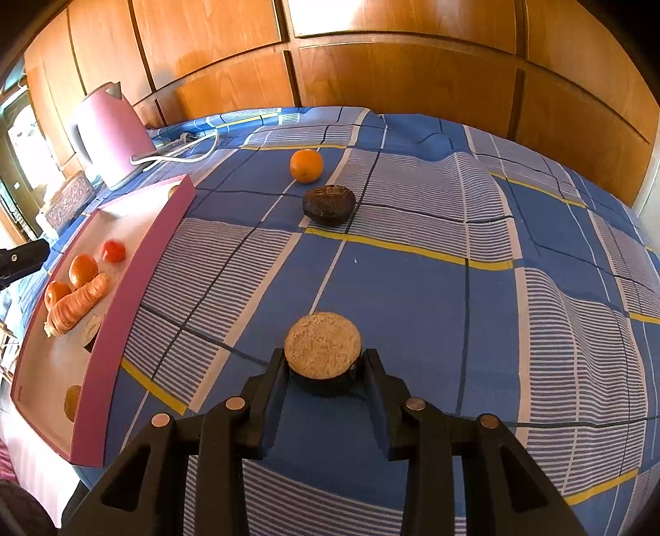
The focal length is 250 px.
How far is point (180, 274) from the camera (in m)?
0.19
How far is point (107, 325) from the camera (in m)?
0.13
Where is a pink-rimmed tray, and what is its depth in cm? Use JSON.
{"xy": [143, 218], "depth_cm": 25.0}
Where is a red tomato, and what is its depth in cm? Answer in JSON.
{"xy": [113, 252], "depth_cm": 19.3}
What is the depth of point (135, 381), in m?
0.13
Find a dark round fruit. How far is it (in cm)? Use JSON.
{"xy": [328, 205], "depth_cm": 19.0}
